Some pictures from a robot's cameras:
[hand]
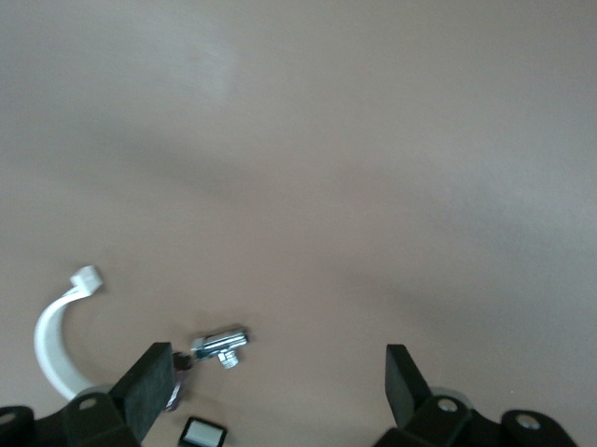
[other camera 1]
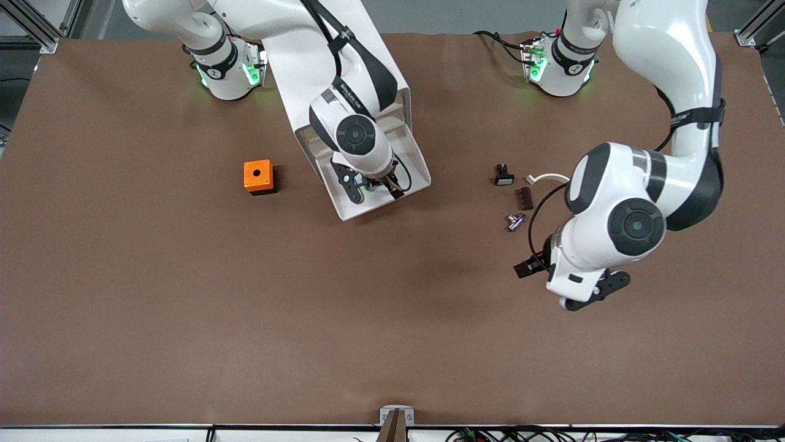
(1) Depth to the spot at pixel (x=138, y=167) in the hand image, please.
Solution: The spot at pixel (x=138, y=167) in the hand image lies at roughly 360 millimetres from the camera.
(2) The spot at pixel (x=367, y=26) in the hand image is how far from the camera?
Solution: The depth of the spot at pixel (x=367, y=26) in the hand image is 311 millimetres.
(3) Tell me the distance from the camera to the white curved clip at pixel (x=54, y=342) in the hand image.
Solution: The depth at the white curved clip at pixel (x=54, y=342) in the hand image is 416 millimetres.
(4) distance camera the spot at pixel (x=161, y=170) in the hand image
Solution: The depth of the spot at pixel (x=161, y=170) in the hand image is 359 millimetres.
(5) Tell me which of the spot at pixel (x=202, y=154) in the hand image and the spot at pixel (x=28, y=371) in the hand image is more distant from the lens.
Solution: Of the pair the spot at pixel (x=202, y=154) in the hand image and the spot at pixel (x=28, y=371) in the hand image, the one farther out is the spot at pixel (x=28, y=371) in the hand image.
